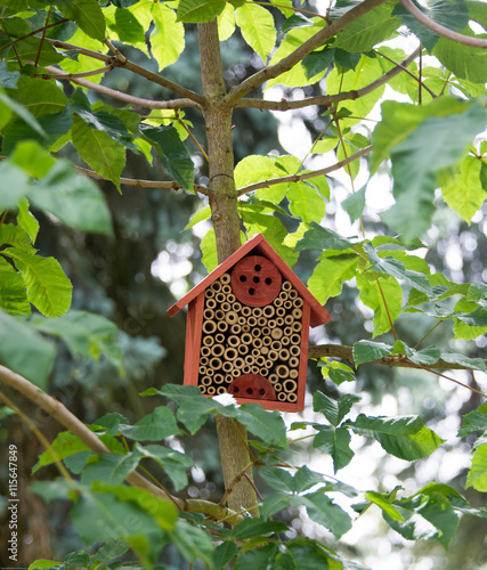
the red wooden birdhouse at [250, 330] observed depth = 4.9 ft
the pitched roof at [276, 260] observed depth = 4.9 ft
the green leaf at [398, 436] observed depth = 4.3 ft
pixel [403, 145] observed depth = 2.9 ft
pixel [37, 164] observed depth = 2.8 ft
